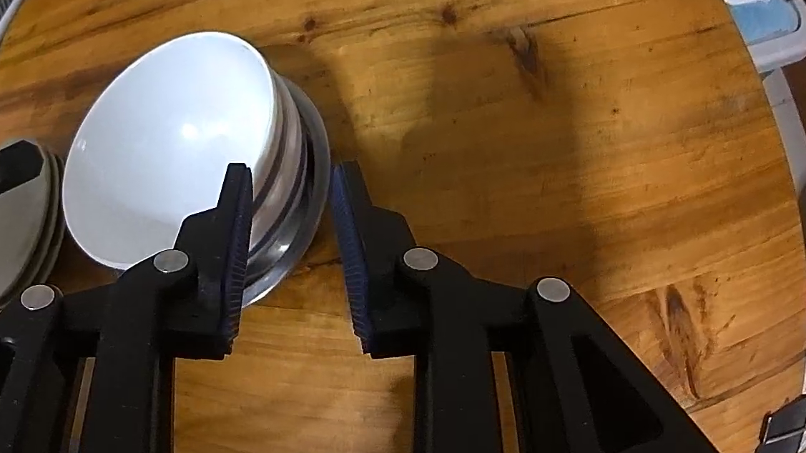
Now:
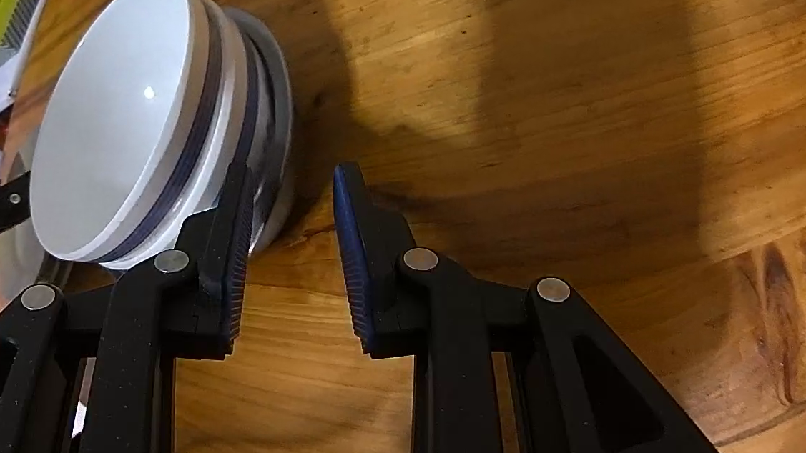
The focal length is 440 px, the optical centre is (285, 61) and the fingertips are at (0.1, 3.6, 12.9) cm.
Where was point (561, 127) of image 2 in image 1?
[522, 199]
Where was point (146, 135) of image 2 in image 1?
[175, 172]
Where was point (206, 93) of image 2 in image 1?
[279, 147]
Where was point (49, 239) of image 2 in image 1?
[93, 247]
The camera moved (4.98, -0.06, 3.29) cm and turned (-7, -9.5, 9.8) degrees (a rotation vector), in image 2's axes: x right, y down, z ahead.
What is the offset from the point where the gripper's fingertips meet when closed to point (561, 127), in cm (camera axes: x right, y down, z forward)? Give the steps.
Match in image 1: (522, 199)
Lens distortion: too large to triangulate
Depth by eye ~ 11.5 cm
Right of the camera ~ 8.5 cm
Down from the camera ~ 2.0 cm
From the fingertips = (right, down, depth) - fingertips = (8.5, 2.0, 11.5) - (0.1, 3.6, 12.9) = (8.4, -1.6, -1.4) cm
Would closing now pinch that exact spot? no
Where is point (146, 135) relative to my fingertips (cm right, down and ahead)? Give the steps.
Match in image 1: (175, 172)
Lens distortion: small
Without the rotation = (175, 172) rotated by (7, 9.5, -9.8) degrees = (266, 125)
Parallax in x = 266 - 146 = 120 px
Pixels from centre = 266 - 285 = -19 px
Depth = (focal length * move right - pixels from centre * move ahead) / parallax = (440 * 4.98 - (-19) * 3.29) / 120 = (2191.2 - (-62.51)) / 120 = 2253.71 / 120 = 18.8 cm
Right of the camera ~ -6.2 cm
Down from the camera ~ 3.3 cm
From the fingertips = (right, down, depth) - fingertips = (-6.2, 3.3, 18.8) - (0.1, 3.6, 12.9) = (-6.3, -0.3, 5.9) cm
Would closing now pinch that exact spot? no
